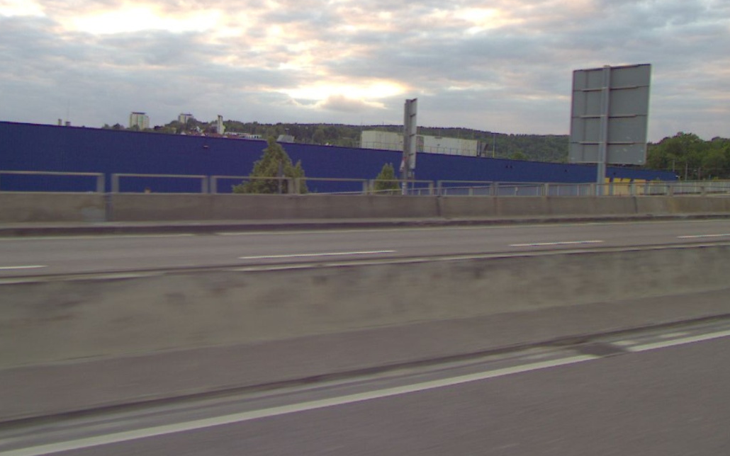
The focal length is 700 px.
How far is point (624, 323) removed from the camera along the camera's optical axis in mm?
7608

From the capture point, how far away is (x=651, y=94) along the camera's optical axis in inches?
1039

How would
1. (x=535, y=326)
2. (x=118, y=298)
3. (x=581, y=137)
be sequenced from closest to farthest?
(x=118, y=298) → (x=535, y=326) → (x=581, y=137)

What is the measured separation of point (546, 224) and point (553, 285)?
45.4ft

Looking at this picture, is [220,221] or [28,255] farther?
[220,221]

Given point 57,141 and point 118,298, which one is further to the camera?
point 57,141

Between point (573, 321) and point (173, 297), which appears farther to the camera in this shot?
point (573, 321)

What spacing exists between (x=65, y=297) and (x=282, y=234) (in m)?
10.3

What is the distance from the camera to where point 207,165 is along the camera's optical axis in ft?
191

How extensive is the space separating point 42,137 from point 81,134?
2927 millimetres

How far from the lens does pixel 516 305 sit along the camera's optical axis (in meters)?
7.58

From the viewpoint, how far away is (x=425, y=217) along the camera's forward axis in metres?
19.4

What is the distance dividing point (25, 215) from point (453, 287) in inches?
381

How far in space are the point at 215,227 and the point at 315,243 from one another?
2835mm

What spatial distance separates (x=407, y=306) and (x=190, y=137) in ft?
174

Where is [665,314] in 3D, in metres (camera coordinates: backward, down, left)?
(-8.23, 0.90, -3.30)

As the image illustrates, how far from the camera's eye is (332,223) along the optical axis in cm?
1686

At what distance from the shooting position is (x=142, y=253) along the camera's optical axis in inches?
430

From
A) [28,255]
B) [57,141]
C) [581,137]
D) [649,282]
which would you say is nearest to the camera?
[649,282]

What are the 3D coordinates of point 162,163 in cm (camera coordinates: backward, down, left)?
(-5553, -507, 1657)

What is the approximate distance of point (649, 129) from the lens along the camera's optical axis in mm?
26432

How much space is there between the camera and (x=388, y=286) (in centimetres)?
661

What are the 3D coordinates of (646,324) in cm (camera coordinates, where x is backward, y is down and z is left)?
(-779, 96, -293)
